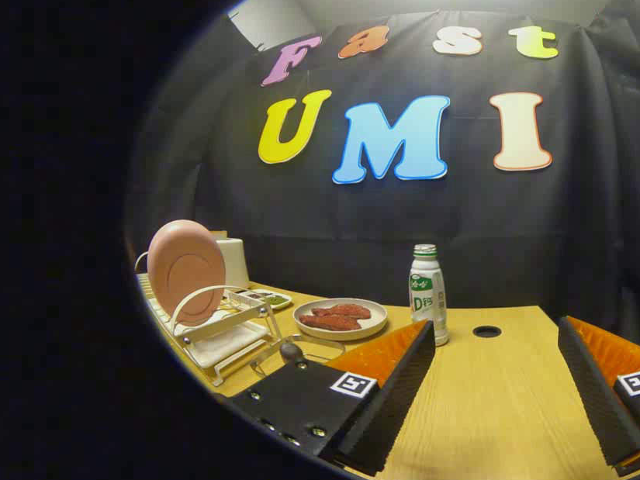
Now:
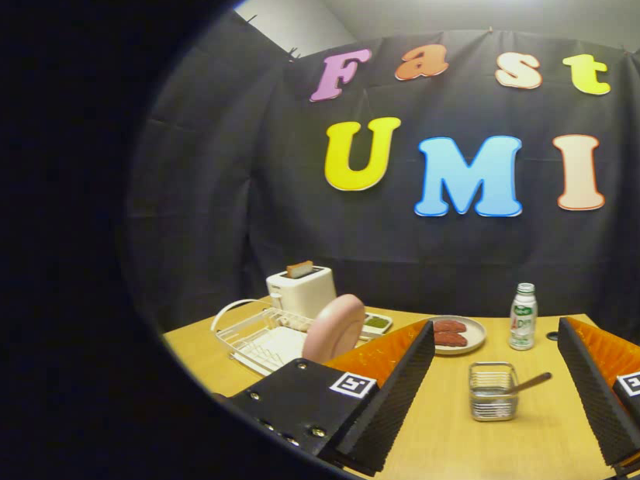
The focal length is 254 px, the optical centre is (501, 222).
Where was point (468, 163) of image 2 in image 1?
[391, 124]
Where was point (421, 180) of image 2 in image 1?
[342, 146]
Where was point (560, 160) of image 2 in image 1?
[497, 118]
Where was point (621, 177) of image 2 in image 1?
[573, 136]
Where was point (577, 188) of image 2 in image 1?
[516, 146]
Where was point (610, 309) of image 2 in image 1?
[578, 298]
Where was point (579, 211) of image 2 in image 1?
[519, 171]
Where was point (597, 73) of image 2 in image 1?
[545, 40]
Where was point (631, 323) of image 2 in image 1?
[609, 318]
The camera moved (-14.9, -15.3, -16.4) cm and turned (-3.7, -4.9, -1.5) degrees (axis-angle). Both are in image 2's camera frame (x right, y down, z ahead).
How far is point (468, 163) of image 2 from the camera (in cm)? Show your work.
In image 1: (391, 124)
Lens distortion: too large to triangulate
Depth by eye ≈ 83.1 cm
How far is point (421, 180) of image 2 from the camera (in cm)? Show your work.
In image 1: (342, 146)
Lens distortion: too large to triangulate
Depth by eye ≈ 82.4 cm
